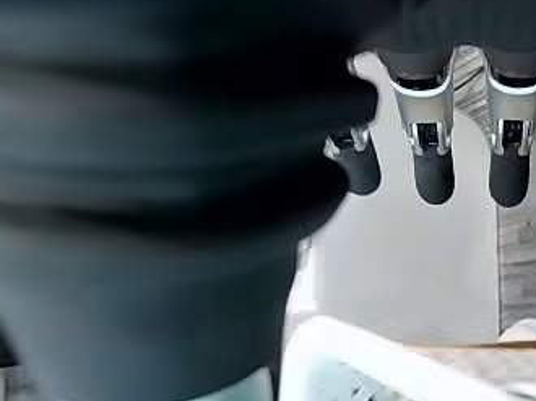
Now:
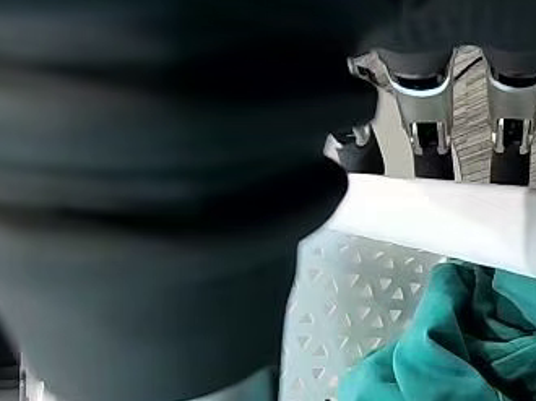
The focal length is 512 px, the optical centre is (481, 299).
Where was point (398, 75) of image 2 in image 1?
on the gripper
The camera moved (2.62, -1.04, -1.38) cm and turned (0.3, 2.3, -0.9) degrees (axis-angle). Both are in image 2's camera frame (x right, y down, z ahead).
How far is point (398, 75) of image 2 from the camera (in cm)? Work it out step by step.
Same point in image 1: it moves with the camera, so can't triangulate
Estimated depth ≈ 12.8 cm
